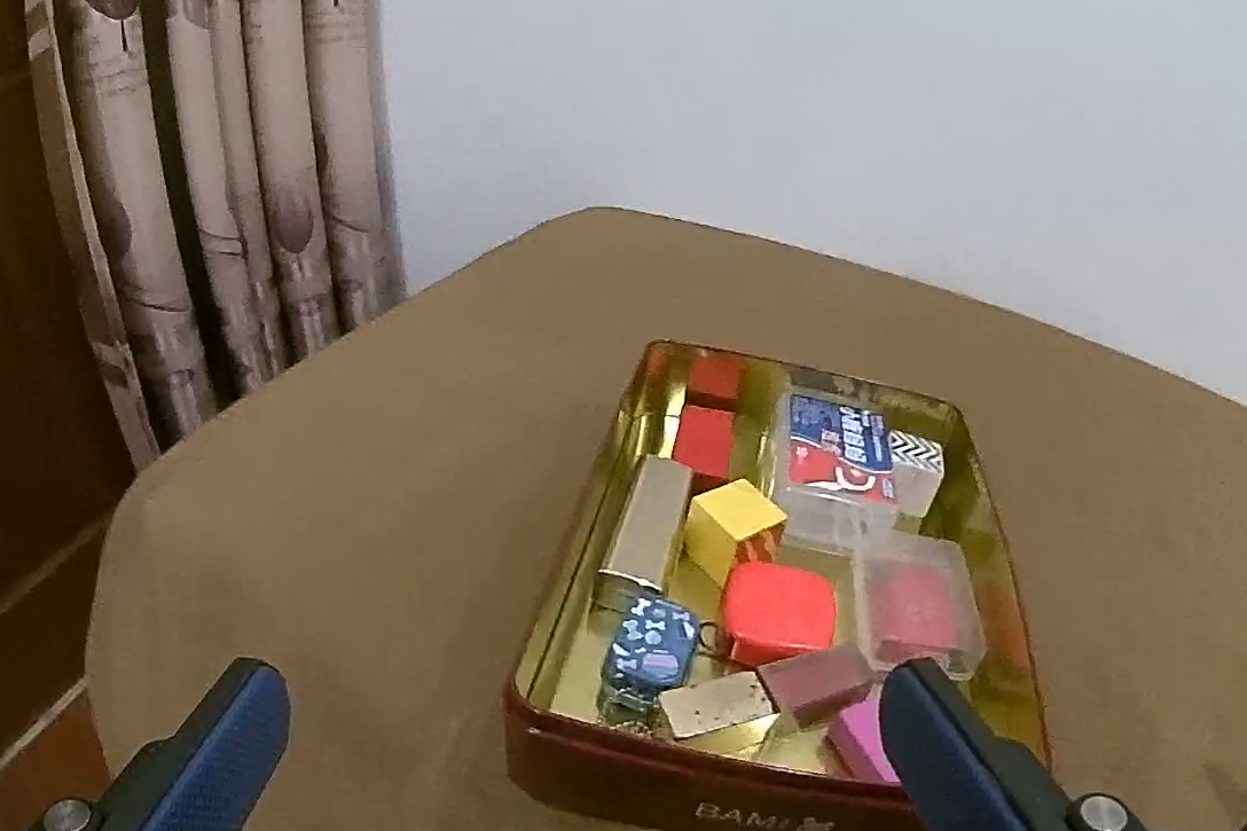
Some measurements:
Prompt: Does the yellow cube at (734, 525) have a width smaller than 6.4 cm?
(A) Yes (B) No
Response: (A)

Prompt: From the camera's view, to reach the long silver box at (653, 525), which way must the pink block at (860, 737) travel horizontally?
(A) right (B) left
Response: (B)

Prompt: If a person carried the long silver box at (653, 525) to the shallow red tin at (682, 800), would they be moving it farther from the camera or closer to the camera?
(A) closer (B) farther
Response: (A)

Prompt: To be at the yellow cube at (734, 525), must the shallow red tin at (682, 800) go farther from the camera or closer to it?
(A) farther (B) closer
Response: (A)

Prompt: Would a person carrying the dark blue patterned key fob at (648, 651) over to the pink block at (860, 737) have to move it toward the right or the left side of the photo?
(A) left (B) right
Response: (B)

